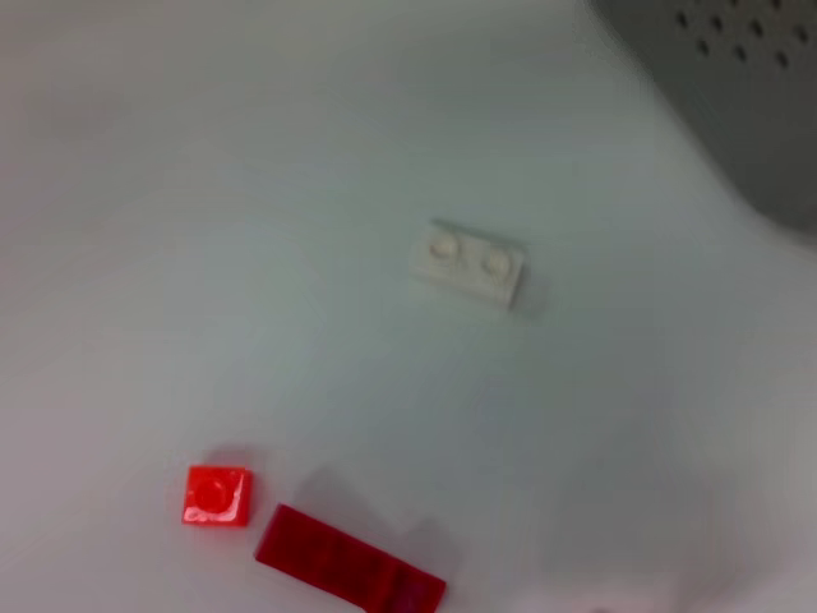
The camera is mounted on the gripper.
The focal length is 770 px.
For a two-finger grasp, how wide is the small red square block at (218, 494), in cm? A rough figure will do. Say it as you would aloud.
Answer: two centimetres
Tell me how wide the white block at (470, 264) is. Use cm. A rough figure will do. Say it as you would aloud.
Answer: two centimetres
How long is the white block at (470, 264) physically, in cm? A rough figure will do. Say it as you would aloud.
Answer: three centimetres
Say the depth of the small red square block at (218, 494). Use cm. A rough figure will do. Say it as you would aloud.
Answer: twenty-two centimetres
